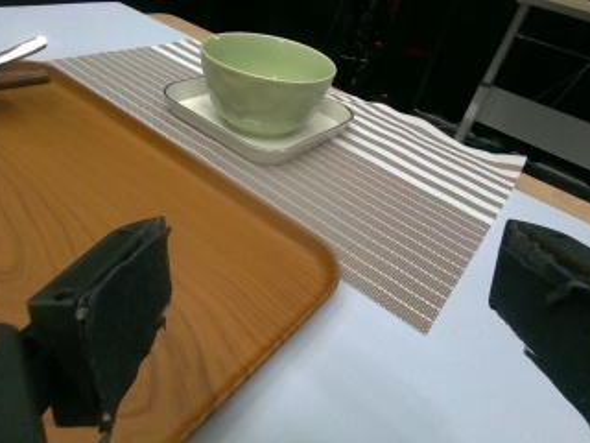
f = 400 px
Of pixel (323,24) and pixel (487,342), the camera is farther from pixel (323,24).
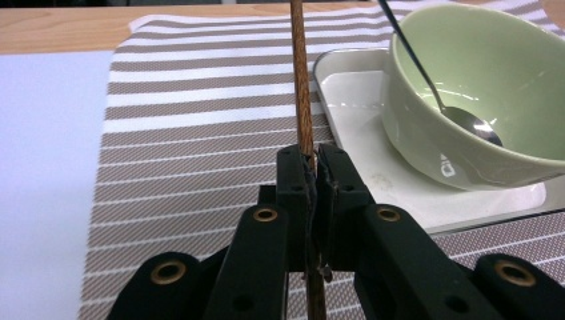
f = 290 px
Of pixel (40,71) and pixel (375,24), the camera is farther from pixel (375,24).
